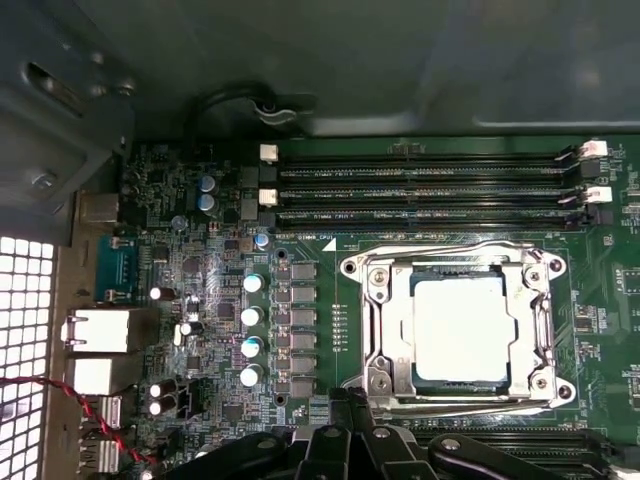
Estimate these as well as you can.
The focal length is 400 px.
Next, the distance between the silver cpu cover at x=399, y=331 and the spot at pixel x=188, y=90. A rough figure will do.
132 mm
the depth at the silver cpu cover at x=399, y=331? A rough figure will do.
174 mm
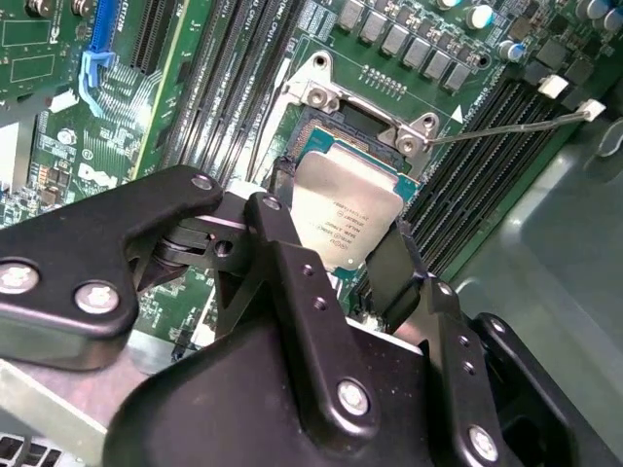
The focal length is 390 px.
Next, the distance between the cpu at x=346, y=215 and the spot at pixel x=311, y=134. A rough figure will do.
33 mm
the depth at the spot at pixel x=229, y=123? A rough figure will do.
175 mm
